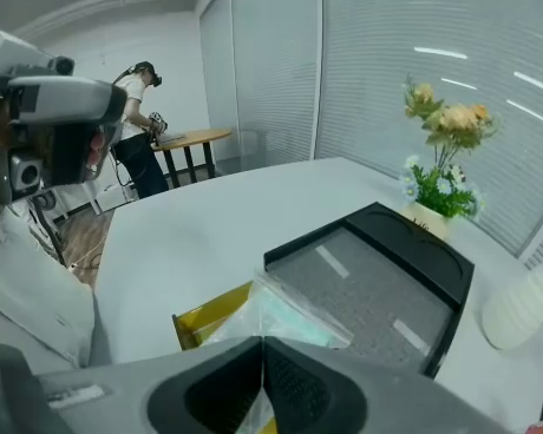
The yellow drawer seen at (202, 317) — depth? (in inches) Round it.
Answer: 7
The surface at (313, 208) — depth? (in inches) Round it.
Answer: 18
The black box seen at (381, 275) — depth? (in inches) Round it.
Answer: 8
The surface at (185, 195) — depth? (in inches) Round it.
Answer: 21
The surface at (380, 188) — depth? (in inches) Round it.
Answer: 23
The surface at (352, 166) — depth? (in inches) Round it.
Answer: 31
